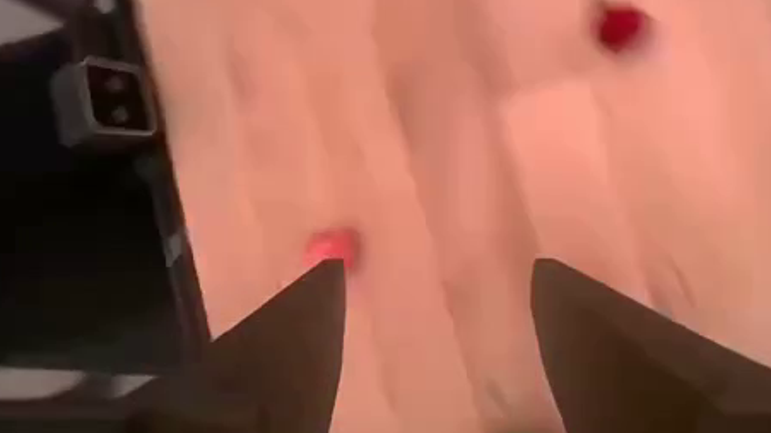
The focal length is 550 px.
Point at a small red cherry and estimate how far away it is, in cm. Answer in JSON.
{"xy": [621, 24], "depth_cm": 24.0}
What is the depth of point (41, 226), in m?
0.366
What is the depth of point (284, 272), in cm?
30.9
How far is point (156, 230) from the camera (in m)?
0.342
